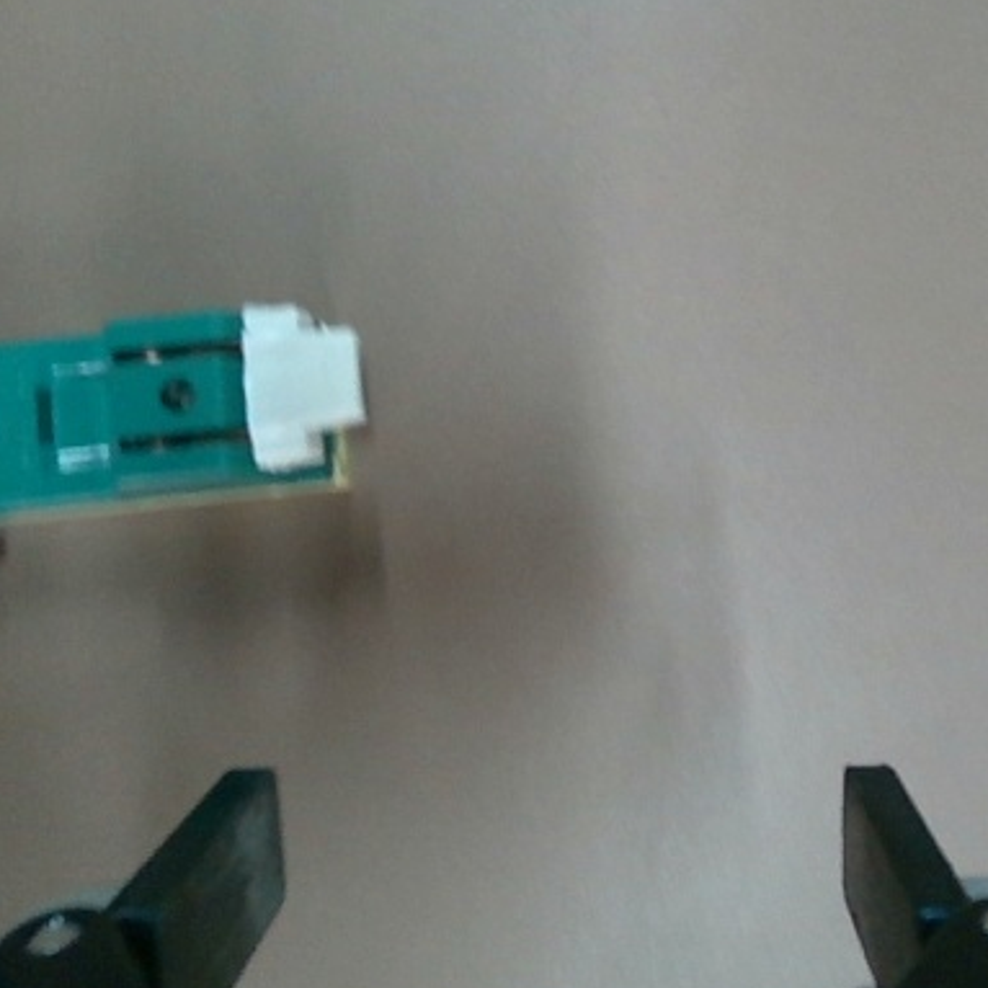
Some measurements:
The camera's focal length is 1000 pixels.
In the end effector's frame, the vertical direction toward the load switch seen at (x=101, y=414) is up.
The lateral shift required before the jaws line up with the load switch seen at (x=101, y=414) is 119 millimetres left.
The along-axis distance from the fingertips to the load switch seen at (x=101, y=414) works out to 94 millimetres.
